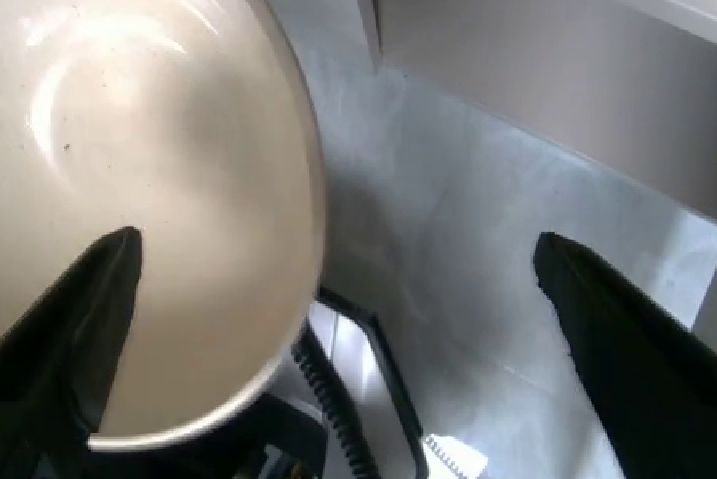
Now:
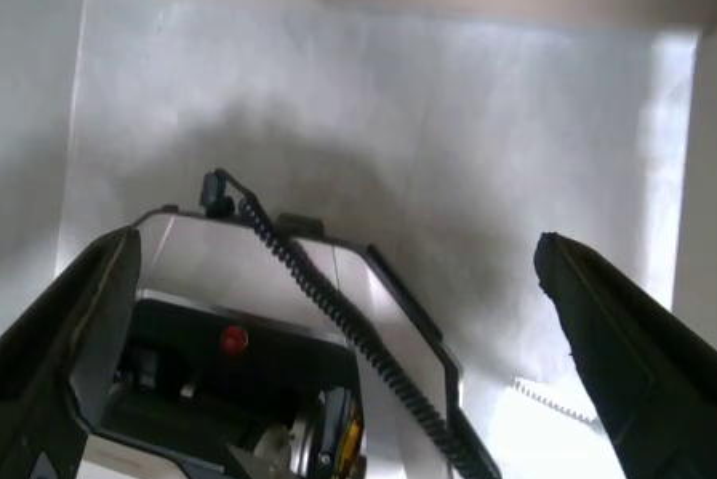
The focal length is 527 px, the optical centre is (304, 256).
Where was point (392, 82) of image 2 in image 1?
[418, 154]
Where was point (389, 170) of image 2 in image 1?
[388, 243]
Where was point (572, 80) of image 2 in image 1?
[597, 213]
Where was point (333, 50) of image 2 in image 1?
[366, 100]
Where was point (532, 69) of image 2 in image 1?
[562, 189]
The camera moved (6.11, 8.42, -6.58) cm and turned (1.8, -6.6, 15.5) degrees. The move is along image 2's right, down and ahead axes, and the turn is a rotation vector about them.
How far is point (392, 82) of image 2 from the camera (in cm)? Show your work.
Match in image 1: (418, 154)
Lens distortion: small
Without the rotation = (418, 154) rotated by (-1.8, 6.6, -15.5) degrees = (451, 133)
Parallax in x = 451 - 392 = 59 px
Pixels from centre = 451 - 304 = 147 px
Depth = (focal length * move right - pixels from centre * move ahead) / parallax = (527 * 6.11 - 147 * (-6.58)) / 59 = (3219.97 - (-967.26)) / 59 = 4187.23 / 59 = 71.0 cm
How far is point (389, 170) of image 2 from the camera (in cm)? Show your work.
Match in image 1: (388, 243)
Lens distortion: small
Without the rotation = (388, 243) rotated by (-1.8, 6.6, -15.5) degrees = (446, 228)
Parallax in y = 228 - 170 = 58 px
Pixels from centre = 228 - 256 = -28 px
Depth = (focal length * move down - pixels from centre * move ahead) / parallax = (527 * 8.42 - (-28) * (-6.58)) / 58 = (4437.34 - 184.24) / 58 = 4253.1 / 58 = 73.3 cm
